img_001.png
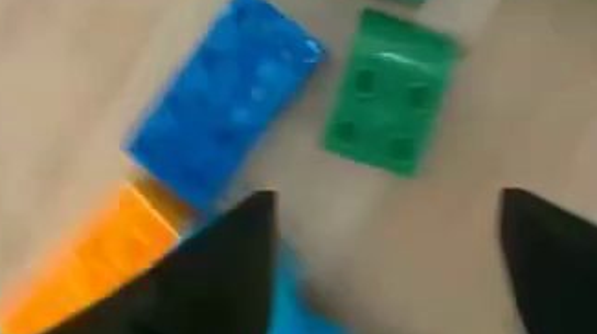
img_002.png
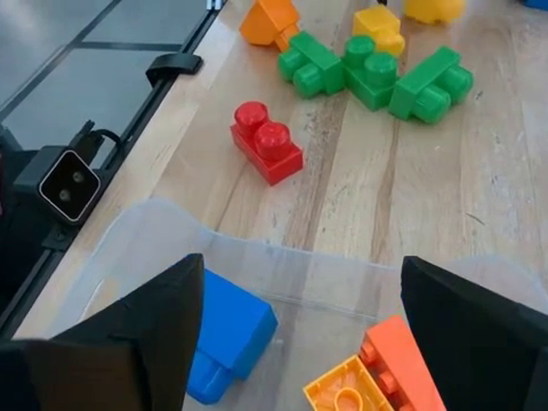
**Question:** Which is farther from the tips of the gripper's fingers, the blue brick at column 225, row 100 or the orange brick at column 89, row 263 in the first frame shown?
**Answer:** the orange brick

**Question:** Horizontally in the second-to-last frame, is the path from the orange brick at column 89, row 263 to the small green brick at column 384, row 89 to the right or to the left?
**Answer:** right

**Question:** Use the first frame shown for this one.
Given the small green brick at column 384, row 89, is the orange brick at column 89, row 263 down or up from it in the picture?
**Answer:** down

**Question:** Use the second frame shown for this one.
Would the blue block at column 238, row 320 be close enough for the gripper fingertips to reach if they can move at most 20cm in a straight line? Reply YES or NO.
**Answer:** YES

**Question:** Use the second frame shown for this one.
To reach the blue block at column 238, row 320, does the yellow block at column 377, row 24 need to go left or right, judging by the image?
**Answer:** left

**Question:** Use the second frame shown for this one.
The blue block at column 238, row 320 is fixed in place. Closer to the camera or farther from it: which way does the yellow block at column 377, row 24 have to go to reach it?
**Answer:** closer

